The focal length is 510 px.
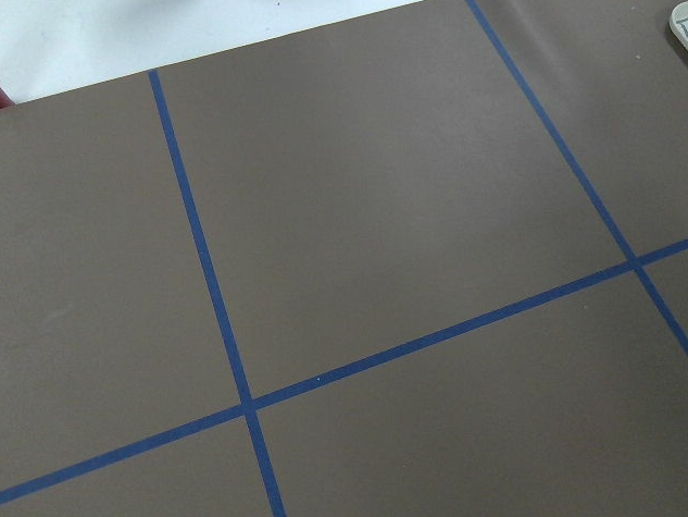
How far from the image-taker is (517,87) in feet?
1.921

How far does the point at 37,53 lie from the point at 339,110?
16.22 inches

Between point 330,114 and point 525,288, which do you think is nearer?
point 525,288

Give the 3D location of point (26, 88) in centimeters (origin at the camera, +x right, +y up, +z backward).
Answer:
(-39.7, 21.2, -63.0)

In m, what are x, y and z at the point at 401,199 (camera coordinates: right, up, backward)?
(0.060, 0.061, -0.525)

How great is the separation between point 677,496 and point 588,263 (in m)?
0.216

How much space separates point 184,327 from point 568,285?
37.1 centimetres

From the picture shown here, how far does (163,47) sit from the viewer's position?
652mm

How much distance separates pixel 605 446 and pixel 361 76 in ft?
1.482

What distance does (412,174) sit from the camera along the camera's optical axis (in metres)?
0.538

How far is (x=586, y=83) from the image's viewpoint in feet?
1.941

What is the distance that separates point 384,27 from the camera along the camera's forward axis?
0.613m

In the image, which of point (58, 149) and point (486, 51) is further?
point (486, 51)

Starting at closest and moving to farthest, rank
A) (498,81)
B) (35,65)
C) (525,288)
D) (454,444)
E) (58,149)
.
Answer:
(454,444)
(525,288)
(58,149)
(498,81)
(35,65)

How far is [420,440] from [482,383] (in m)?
0.076

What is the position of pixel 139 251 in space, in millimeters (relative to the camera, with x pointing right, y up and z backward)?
(-200, 6, -495)

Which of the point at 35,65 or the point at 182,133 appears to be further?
the point at 35,65

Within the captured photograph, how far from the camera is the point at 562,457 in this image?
17.14 inches

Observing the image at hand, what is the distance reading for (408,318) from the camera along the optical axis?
1.567ft

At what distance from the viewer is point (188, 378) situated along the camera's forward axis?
1.477 ft

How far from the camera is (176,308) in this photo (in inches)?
18.66

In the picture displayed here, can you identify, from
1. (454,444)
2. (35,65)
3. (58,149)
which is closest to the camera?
(454,444)

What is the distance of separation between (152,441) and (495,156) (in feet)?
1.438
